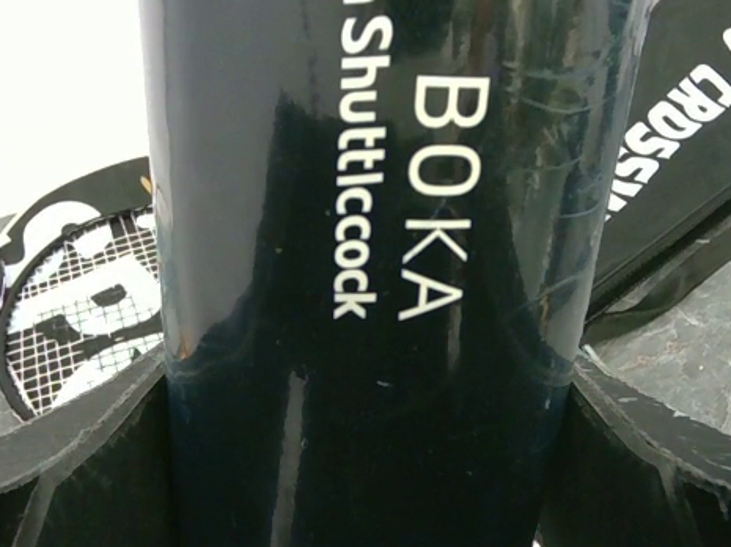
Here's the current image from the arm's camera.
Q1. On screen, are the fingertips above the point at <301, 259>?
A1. No.

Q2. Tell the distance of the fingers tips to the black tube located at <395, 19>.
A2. The gap is 9.2 cm.

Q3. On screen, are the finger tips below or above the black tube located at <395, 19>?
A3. The finger tips appear below the black tube located at <395, 19> in the photo.

